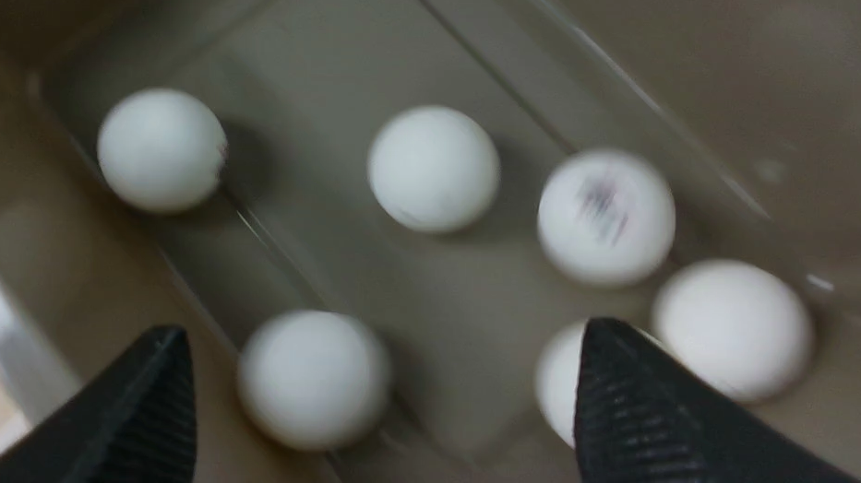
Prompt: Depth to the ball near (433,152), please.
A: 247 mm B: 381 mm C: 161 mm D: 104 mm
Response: A

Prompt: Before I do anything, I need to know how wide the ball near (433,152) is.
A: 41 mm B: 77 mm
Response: A

